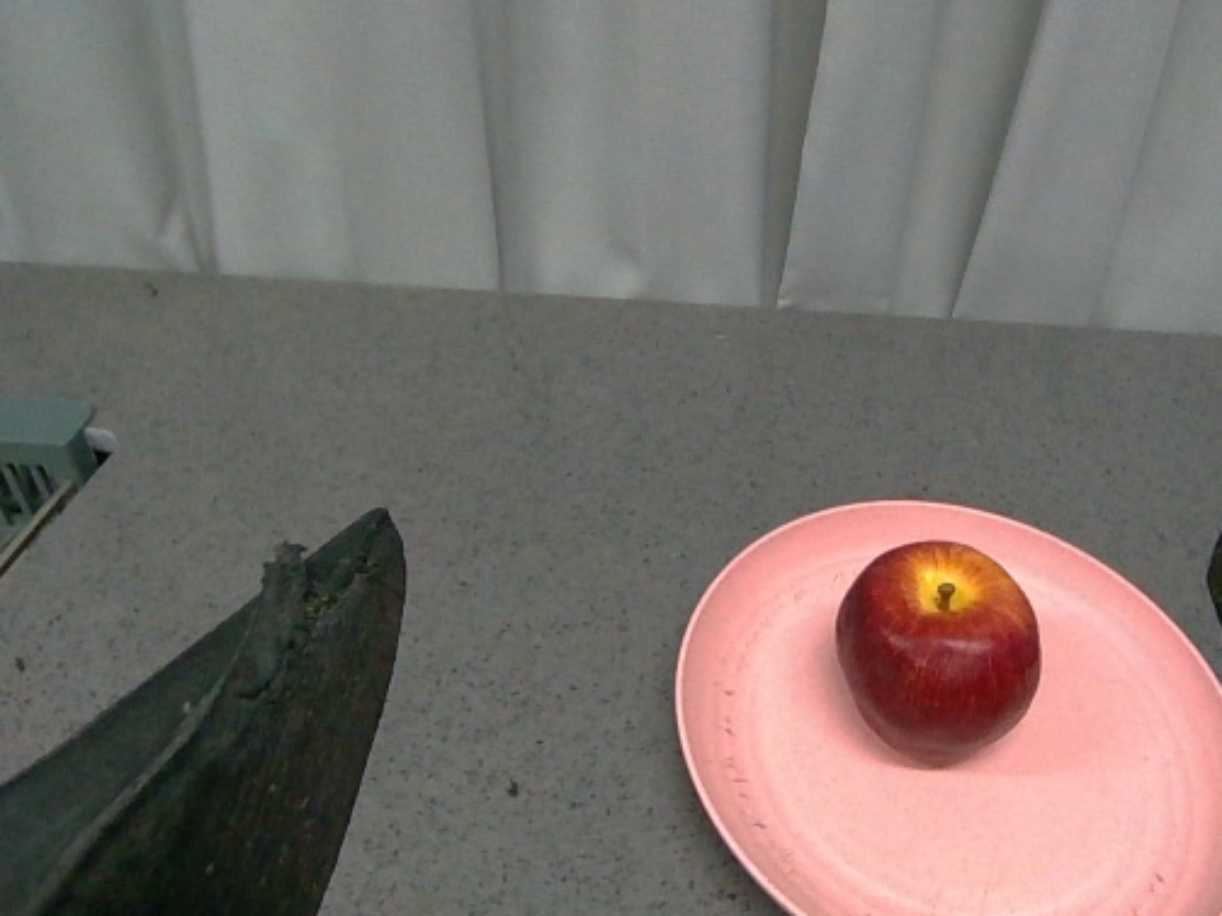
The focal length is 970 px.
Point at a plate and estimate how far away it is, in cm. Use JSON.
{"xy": [1106, 817], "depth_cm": 37.2}
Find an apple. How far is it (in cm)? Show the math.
Location: (934, 628)
Edge pixels: (890, 549), (988, 744)
Span in pixels = √((988 − 890)² + (744 − 549)²) = 218 px
Real span ≈ 8.1 cm
Depth = focal length × real span ÷ span in pixels = 970 × 8.1 ÷ 218 = 36.0 cm
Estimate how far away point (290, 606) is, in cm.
8.0
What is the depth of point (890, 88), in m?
0.604
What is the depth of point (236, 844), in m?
0.070
